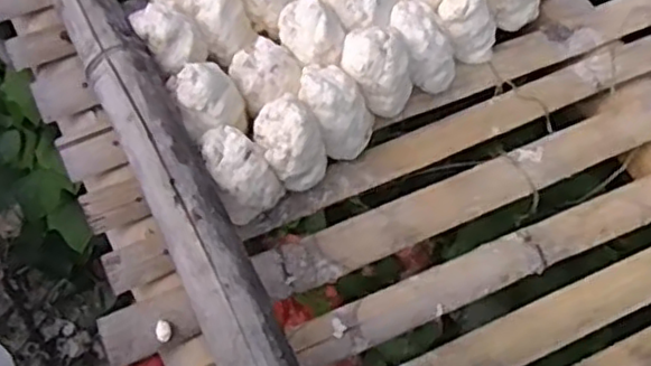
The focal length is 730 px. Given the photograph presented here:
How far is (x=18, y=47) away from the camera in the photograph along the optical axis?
2.377 ft

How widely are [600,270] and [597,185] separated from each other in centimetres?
11.9

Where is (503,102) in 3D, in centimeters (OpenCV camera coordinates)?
(18.7, -8.6, 80.5)

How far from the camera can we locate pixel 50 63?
0.738 m

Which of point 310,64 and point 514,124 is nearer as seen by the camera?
point 310,64

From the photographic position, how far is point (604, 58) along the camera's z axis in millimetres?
839

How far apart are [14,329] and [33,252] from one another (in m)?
0.147

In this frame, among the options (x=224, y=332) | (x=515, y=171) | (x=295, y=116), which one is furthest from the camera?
(x=515, y=171)

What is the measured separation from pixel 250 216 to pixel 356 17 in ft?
0.747

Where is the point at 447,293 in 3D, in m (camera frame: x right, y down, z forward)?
(0.113, 0.105, 0.711)

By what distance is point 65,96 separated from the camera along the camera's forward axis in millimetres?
714

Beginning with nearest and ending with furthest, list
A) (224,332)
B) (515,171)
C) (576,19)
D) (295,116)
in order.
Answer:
1. (224,332)
2. (295,116)
3. (515,171)
4. (576,19)

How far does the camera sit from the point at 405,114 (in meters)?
0.778

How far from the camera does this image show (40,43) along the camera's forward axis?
72.0cm

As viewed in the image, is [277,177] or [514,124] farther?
[514,124]

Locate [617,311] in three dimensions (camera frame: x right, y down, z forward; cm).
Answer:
(27.3, 12.2, 73.2)

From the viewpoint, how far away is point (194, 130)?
671 millimetres

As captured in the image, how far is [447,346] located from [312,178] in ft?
0.652

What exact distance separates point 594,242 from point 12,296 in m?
1.043

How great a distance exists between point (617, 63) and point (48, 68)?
2.012ft

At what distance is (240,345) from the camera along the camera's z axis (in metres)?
0.568

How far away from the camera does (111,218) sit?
0.682 meters

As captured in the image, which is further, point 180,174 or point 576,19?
point 576,19
